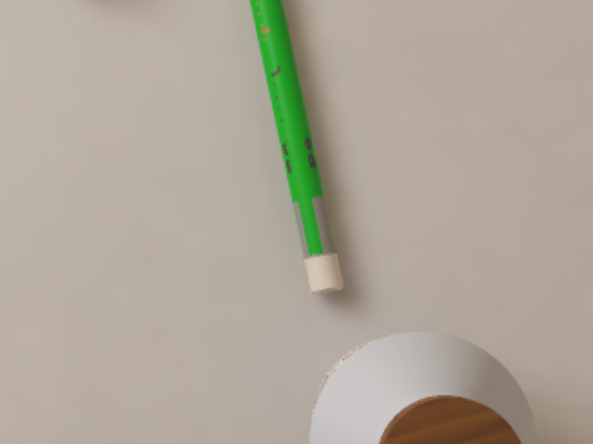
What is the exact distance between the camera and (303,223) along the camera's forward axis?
531 millimetres

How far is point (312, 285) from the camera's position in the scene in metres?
0.530

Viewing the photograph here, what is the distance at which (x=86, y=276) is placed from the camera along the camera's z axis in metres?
0.541

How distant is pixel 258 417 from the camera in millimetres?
536

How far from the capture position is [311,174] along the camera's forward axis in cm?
53.2

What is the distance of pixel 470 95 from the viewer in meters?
0.545
